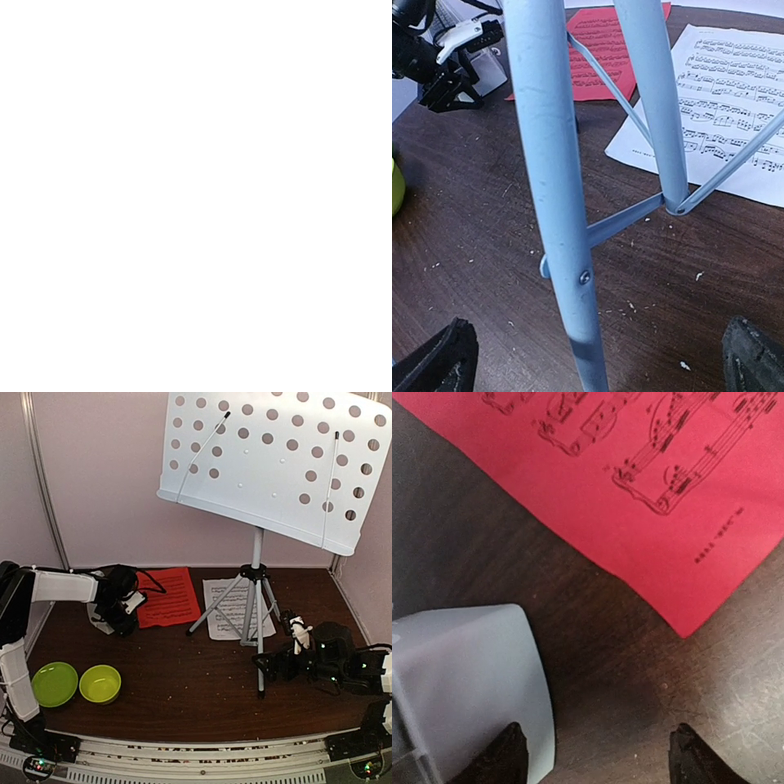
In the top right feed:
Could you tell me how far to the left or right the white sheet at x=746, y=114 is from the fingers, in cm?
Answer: Maybe 16.0 centimetres right.
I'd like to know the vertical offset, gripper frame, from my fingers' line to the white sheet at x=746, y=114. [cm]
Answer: Go 4.1 centimetres up.
